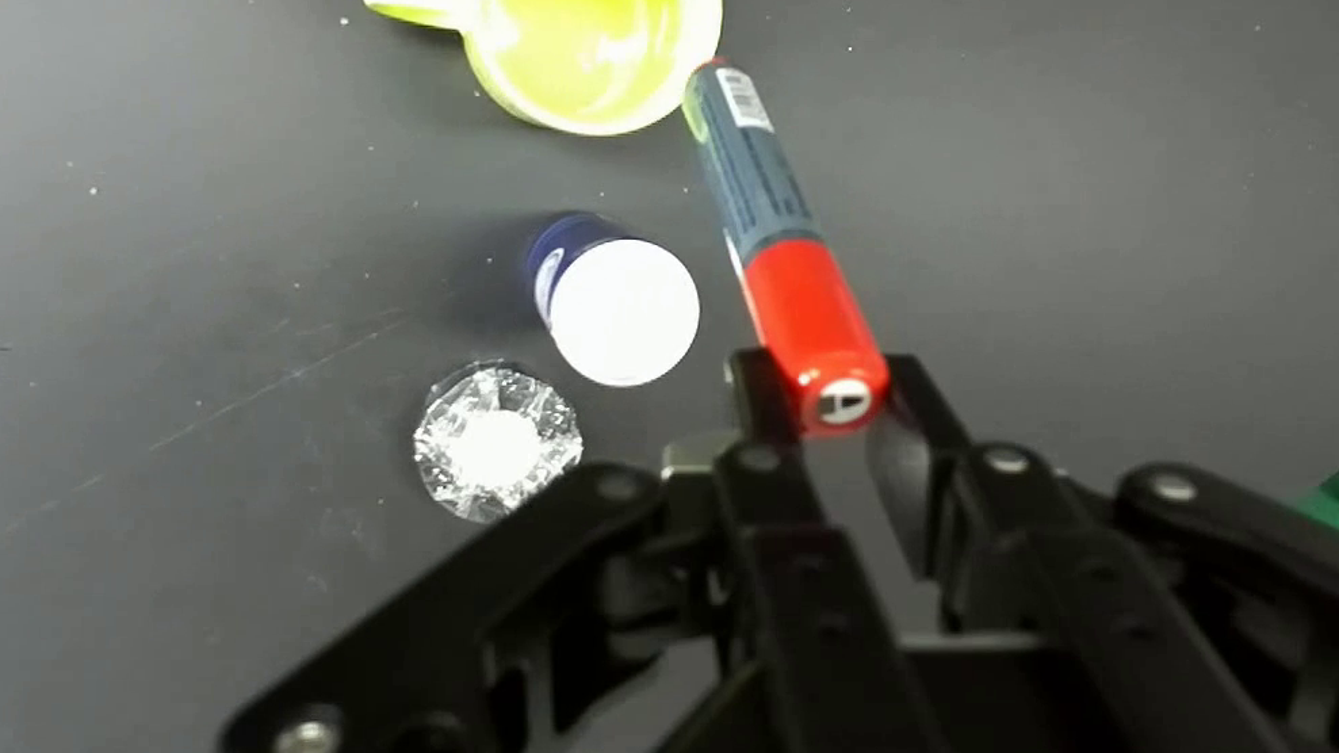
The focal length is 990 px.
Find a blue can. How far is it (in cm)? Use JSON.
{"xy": [623, 309], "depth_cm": 35.0}
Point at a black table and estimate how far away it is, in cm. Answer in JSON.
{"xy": [119, 358], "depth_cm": 41.4}
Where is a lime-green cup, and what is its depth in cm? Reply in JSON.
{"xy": [593, 16], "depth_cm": 37.6}
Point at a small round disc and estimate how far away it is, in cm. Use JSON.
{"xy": [500, 443], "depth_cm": 43.8}
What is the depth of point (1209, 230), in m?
0.53
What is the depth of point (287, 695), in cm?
8.7
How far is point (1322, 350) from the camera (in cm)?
56.1
